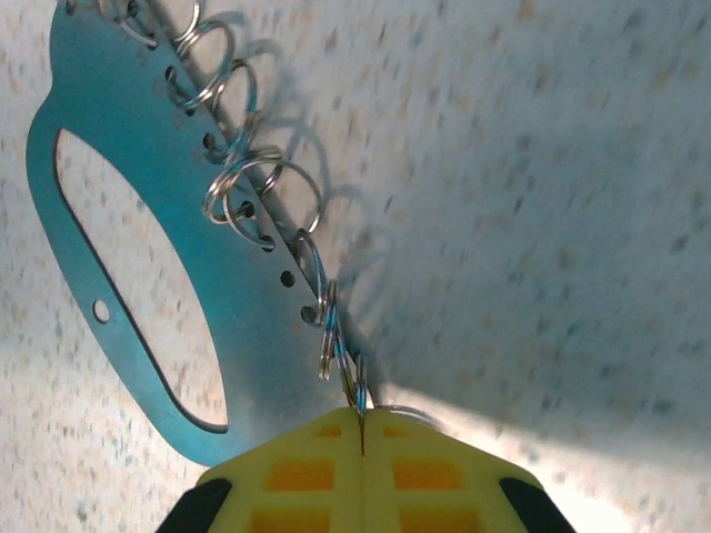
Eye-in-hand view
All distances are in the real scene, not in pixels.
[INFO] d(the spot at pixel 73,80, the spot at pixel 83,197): 3.4 cm
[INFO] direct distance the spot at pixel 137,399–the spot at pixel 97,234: 5.5 cm
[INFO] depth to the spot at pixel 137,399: 14.2 cm
